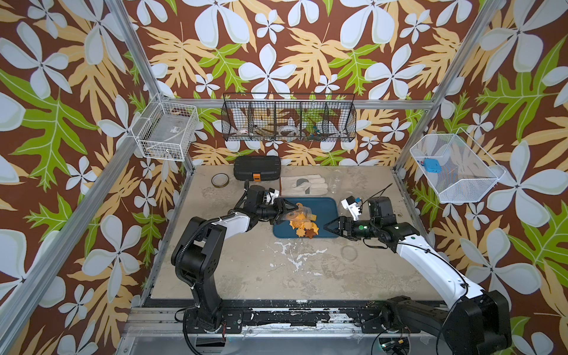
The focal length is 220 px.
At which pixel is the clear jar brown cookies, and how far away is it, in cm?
(335, 184), 111.5 cm
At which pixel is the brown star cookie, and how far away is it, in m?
(309, 233), 0.954 m
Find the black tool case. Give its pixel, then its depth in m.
(254, 168), 1.156 m
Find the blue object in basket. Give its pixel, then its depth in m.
(431, 165), 0.878 m
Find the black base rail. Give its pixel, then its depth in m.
(301, 317), 0.771 m
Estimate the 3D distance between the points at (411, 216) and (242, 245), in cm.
82.1
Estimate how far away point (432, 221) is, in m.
1.00
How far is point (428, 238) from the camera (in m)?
1.02
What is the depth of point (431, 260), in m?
0.50
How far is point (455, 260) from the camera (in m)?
0.86
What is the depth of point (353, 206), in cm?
75.4
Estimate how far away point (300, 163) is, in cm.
126.4
